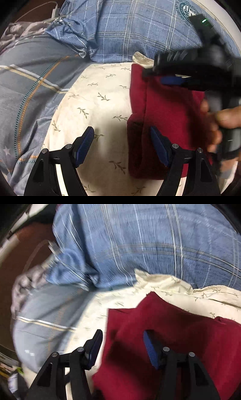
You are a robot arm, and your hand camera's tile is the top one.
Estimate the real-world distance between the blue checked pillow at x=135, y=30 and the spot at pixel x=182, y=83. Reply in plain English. From the blue checked pillow at x=135, y=30 to the spot at pixel x=182, y=83 it is 24.0 cm.
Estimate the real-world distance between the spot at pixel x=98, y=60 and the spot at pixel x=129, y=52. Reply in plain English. From the spot at pixel x=98, y=60 to the spot at pixel x=129, y=52 it is 11.7 cm.
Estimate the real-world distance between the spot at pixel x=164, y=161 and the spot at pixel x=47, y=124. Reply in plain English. From the spot at pixel x=164, y=161 to the spot at pixel x=47, y=124 it is 18.7 cm.
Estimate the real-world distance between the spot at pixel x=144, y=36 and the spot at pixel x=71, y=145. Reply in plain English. From the spot at pixel x=144, y=36 to the spot at pixel x=71, y=145 it is 33.8 cm.
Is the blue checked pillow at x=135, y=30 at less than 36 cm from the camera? yep
